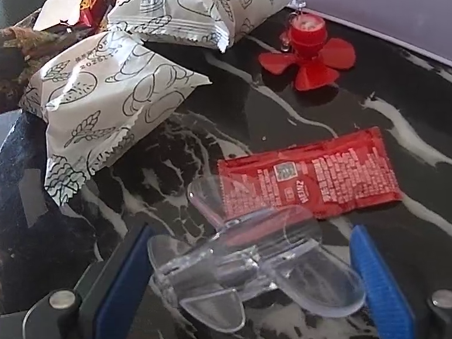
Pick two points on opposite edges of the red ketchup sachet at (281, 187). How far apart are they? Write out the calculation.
True span ≈ 7.8 cm
Endpoints: (222, 201), (390, 163)
Span in pixels = √((390 - 222)² + (201 - 163)²) = 172 px
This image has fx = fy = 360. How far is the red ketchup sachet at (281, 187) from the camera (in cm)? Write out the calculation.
Depth = focal length · true span / span in pixels = 360 · 7.8 / 172 = 16.3 cm
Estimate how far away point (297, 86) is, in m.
0.194
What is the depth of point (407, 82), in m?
0.191
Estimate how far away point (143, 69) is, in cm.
15.9
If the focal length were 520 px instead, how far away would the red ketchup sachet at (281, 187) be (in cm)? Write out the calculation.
Depth = focal length · true span / span in pixels = 520 · 7.8 / 172 = 23.6 cm
